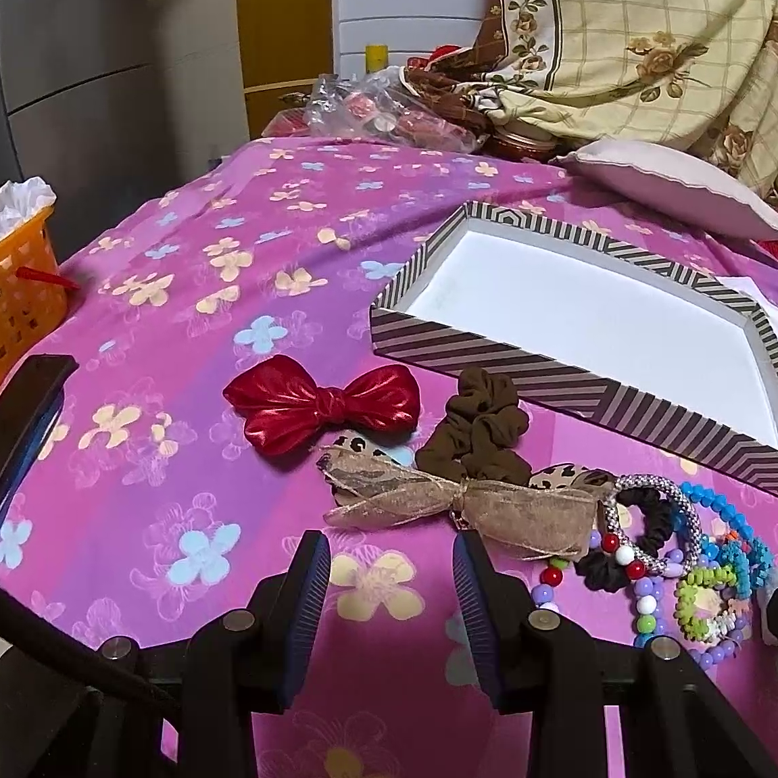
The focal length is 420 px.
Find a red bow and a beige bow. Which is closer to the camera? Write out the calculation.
Red bow: at (280, 397), depth ≈ 22.1 cm
Beige bow: at (532, 522), depth ≈ 15.6 cm
Depths: 15.6 < 22.1
Closer: beige bow
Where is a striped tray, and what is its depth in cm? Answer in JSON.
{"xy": [573, 391], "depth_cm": 22.0}
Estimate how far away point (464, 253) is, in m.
0.359
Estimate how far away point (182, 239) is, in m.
0.411
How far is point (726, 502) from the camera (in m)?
0.195
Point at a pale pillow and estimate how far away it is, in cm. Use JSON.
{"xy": [667, 180], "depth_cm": 39.8}
